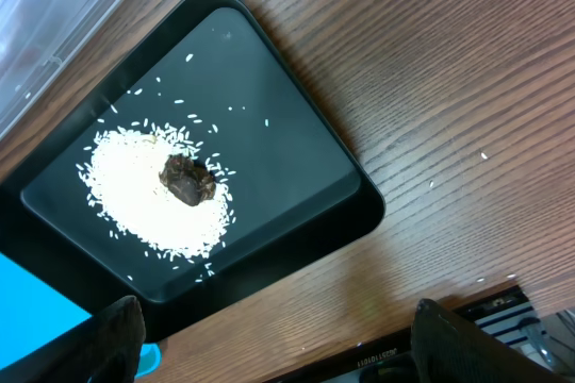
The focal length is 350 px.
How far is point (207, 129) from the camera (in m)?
0.255
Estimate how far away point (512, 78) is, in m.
0.228
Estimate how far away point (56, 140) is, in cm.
26.2
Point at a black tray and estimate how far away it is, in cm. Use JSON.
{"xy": [308, 205], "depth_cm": 28.6}
